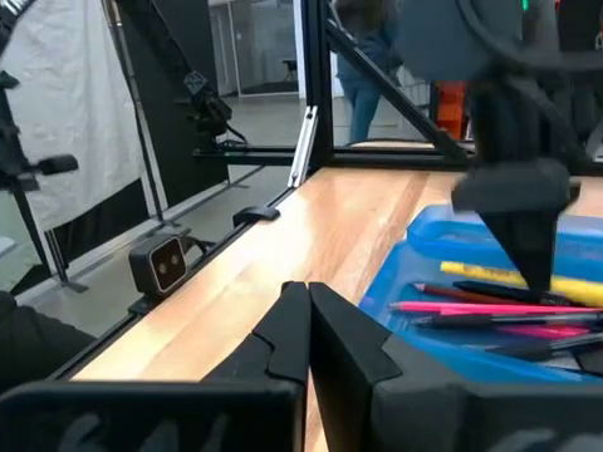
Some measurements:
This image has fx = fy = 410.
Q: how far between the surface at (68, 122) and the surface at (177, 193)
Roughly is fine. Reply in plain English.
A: It's about 1.0 m.
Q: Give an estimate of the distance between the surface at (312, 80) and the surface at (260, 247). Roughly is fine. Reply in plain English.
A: Close to 0.4 m.
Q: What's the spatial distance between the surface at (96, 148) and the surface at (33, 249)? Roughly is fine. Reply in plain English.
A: Around 0.7 m.
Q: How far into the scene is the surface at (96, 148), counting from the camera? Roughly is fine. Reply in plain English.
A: It's 2.2 m away.
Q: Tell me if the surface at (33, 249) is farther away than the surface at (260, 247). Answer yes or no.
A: Yes
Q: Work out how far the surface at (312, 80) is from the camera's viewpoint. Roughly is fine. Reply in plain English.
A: It's roughly 0.7 m from the lens.
